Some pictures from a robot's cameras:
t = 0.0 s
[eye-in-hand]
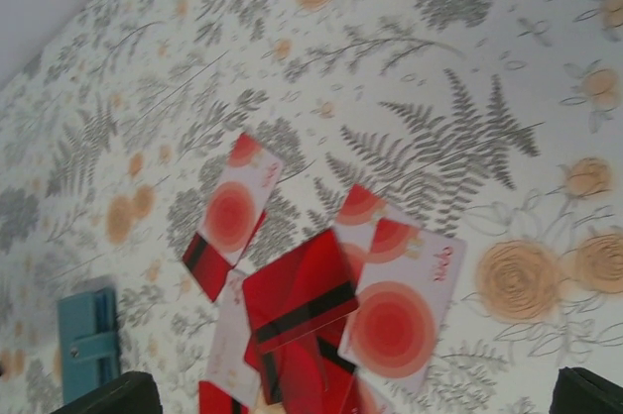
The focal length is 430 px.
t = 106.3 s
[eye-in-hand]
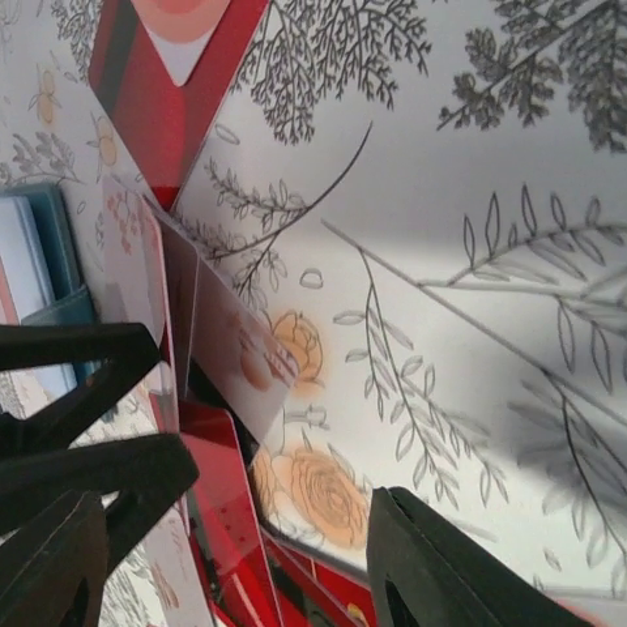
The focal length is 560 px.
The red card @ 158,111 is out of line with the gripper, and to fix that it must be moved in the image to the right.
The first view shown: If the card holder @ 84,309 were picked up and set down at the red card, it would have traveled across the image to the right.
